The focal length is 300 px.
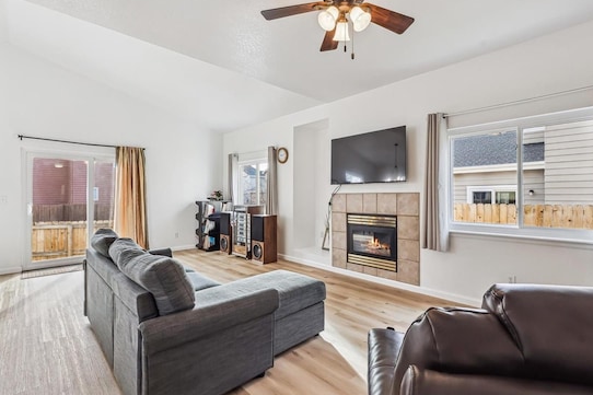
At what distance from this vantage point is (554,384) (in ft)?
1.67

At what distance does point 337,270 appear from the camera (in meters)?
4.54

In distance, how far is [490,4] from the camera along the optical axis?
86.7 inches

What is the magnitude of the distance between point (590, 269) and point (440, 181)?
4.78 feet

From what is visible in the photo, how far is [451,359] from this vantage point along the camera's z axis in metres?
0.57

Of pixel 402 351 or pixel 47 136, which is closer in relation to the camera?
pixel 402 351

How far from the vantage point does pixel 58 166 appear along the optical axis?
207 inches

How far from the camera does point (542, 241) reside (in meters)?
2.72

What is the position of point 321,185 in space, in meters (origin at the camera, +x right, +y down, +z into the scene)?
(0.47, -0.23, 5.51)

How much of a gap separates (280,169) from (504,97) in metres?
3.65

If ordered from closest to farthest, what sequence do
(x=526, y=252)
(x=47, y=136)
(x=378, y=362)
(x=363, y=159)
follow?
(x=378, y=362) < (x=526, y=252) < (x=363, y=159) < (x=47, y=136)

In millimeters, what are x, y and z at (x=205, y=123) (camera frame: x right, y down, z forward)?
(-2004, -1654, 6598)

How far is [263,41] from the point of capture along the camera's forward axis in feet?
9.30

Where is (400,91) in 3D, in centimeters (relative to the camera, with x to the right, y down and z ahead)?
(134, -136, 371)

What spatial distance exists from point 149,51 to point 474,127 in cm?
438

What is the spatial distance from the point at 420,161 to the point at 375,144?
65cm

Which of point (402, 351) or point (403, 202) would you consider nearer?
point (402, 351)

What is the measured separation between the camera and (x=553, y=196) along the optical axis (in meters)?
2.77

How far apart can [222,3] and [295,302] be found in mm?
2386

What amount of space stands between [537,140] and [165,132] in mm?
6233

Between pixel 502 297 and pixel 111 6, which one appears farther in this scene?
pixel 111 6

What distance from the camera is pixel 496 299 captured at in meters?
0.62

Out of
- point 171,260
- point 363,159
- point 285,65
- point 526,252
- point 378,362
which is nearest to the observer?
point 378,362
